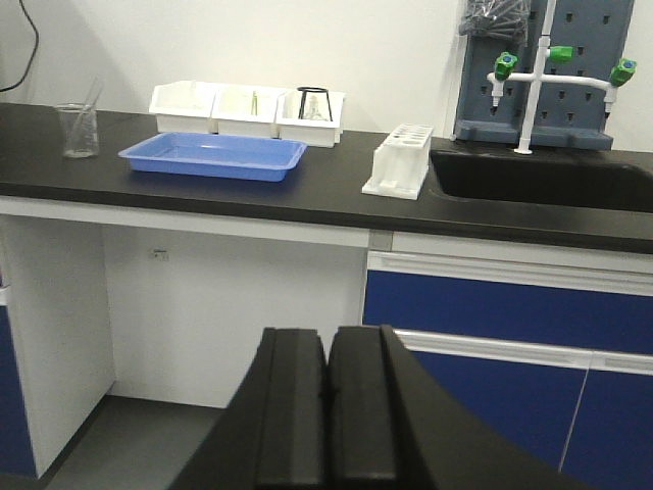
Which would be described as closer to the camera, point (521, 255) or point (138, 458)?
point (521, 255)

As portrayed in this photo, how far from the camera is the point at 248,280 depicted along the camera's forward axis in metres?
1.271

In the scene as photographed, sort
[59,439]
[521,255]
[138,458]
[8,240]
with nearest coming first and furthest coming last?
[521,255]
[8,240]
[59,439]
[138,458]

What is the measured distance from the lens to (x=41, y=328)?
1063 mm

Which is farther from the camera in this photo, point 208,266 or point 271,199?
point 208,266

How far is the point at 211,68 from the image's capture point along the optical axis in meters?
1.469

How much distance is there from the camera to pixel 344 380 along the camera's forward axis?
3.79 inches

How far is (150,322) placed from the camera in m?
1.345

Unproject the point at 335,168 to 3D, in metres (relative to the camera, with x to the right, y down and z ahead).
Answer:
(0.018, -0.128, 1.037)

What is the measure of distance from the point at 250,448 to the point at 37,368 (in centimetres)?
118.5

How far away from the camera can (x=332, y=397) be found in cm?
9.1

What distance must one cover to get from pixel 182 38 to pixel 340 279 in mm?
833

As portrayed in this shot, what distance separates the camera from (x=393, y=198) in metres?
0.874

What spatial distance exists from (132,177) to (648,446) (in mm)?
1031

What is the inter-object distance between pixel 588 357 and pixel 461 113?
2.519 ft

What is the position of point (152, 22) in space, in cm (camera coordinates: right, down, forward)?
(-49.5, -59.4, 144.5)

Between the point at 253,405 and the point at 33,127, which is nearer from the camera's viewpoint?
the point at 253,405

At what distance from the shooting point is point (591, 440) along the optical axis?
90.6cm

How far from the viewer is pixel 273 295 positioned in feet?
4.192

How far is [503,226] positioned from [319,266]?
1.819 feet

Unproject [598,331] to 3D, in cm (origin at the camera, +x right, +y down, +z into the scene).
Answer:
(44.7, 16.4, 83.7)

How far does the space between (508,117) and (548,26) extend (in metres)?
0.266

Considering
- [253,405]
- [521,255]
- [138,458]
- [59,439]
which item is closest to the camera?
[253,405]
